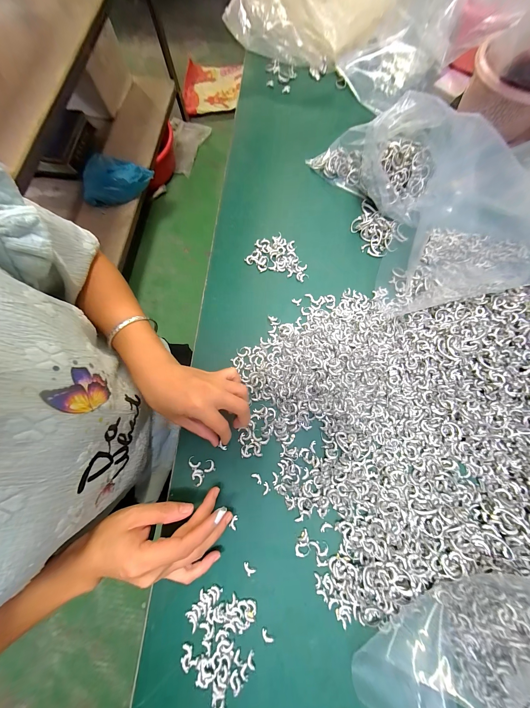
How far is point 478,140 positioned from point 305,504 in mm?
422

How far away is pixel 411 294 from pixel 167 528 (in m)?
0.418

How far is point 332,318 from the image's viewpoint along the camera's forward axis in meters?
0.327

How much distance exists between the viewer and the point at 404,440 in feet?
0.944

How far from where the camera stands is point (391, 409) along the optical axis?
29.7cm

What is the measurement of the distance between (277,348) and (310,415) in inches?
3.82

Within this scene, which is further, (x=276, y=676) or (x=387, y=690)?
(x=276, y=676)

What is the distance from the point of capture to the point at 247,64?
0.450m

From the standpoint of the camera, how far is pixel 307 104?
0.432m

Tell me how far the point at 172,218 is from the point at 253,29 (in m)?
0.950

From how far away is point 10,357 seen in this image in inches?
5.93

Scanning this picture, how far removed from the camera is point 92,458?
0.667 ft

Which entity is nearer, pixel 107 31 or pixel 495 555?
pixel 495 555

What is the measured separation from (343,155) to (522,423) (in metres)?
0.460

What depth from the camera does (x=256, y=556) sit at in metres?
0.261

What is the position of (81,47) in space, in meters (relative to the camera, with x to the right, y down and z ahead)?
(-0.587, -0.977, 0.746)

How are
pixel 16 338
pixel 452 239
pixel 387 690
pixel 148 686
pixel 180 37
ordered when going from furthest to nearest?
pixel 180 37, pixel 452 239, pixel 148 686, pixel 387 690, pixel 16 338

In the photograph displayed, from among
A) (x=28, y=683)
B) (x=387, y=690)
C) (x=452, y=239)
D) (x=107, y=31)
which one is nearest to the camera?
(x=387, y=690)

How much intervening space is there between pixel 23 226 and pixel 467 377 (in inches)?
18.63

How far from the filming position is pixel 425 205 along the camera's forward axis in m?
0.352

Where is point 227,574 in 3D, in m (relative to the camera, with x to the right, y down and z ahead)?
(-0.041, 0.241, 0.255)

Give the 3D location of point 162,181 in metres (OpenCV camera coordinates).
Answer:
(-0.539, -0.906, 1.227)
